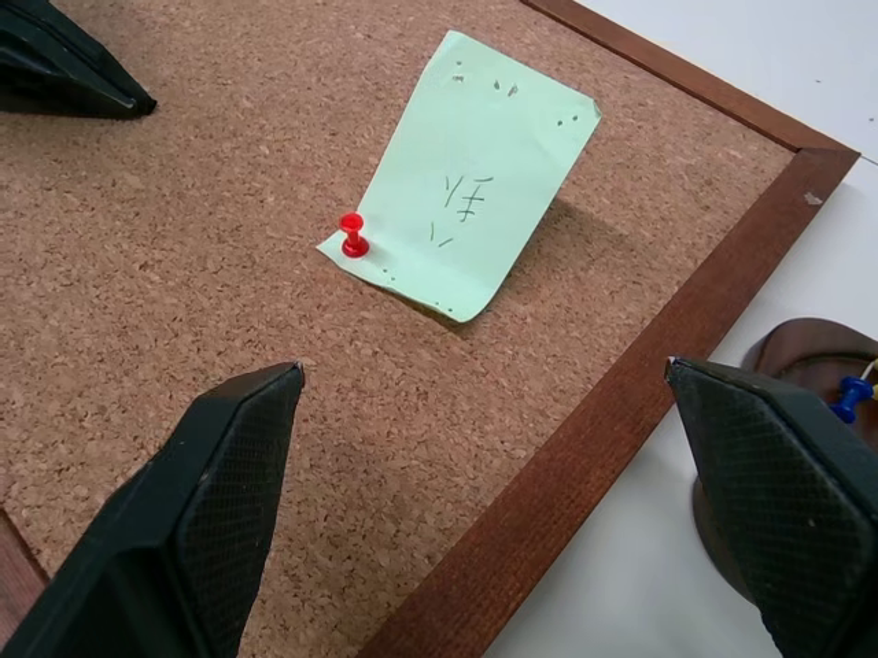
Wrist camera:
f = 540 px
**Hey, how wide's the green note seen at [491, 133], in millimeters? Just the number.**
49

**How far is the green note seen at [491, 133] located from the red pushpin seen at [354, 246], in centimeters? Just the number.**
5.0

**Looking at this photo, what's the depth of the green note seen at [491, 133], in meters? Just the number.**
0.146

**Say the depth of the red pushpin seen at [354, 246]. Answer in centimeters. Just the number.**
15.7

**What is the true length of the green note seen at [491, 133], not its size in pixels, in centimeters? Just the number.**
6.9

